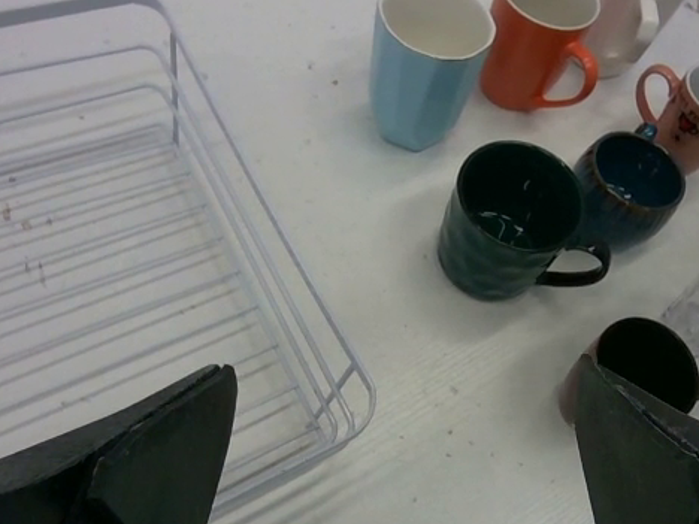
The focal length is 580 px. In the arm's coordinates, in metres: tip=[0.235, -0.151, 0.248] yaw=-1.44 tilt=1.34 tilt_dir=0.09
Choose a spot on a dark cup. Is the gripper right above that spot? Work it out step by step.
Dark cup: pixel (513, 214)
Spot straight below the gripper: (342, 520)
Offset right in the image: about 0.116 m
Offset up in the image: about 0.225 m
Image right, in the arm's axes = (cos(yaw), sin(yaw)) = (cos(-1.44), sin(-1.44)) = (0.130, -0.991)
Image up, in the arm's axes = (-sin(yaw), cos(yaw)) = (0.991, 0.130)
Move = offset right * image right + offset up * image up = 0.116 * (0.130, -0.991) + 0.225 * (0.991, 0.130) = (0.238, -0.086) m
Target = tip + move = (0.235, -0.151) + (0.238, -0.086) = (0.473, -0.237) m
Length of the move = sqrt(0.238^2 + (-0.086)^2) = 0.253 m
Lined up (within 0.02 m)? 0.253 >= 0.02, so no
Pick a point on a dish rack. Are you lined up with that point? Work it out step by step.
Dish rack: pixel (120, 259)
Spot straight below the gripper: (342, 520)
Offset right in the image: about -0.162 m
Offset up in the image: about 0.165 m
Image right, in the arm's axes = (cos(yaw), sin(yaw)) = (cos(-1.44), sin(-1.44)) = (0.130, -0.991)
Image up, in the arm's axes = (-sin(yaw), cos(yaw)) = (0.991, 0.130)
Move = offset right * image right + offset up * image up = -0.162 * (0.130, -0.991) + 0.165 * (0.991, 0.130) = (0.142, 0.182) m
Target = tip + move = (0.235, -0.151) + (0.142, 0.182) = (0.377, 0.031) m
Length of the move = sqrt(0.142^2 + 0.182^2) = 0.231 m
Lined up (within 0.02 m)? 0.231 >= 0.02, so no
